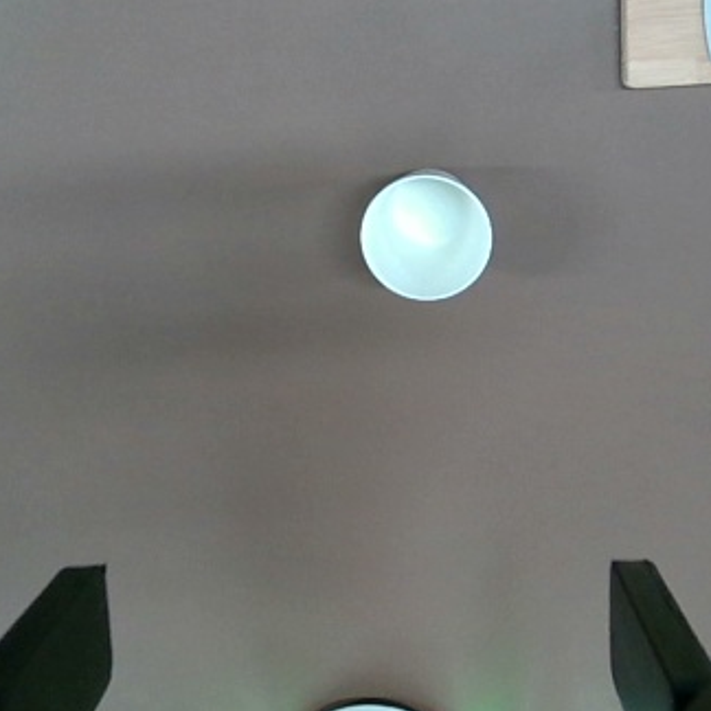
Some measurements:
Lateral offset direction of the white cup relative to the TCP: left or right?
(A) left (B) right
(B) right

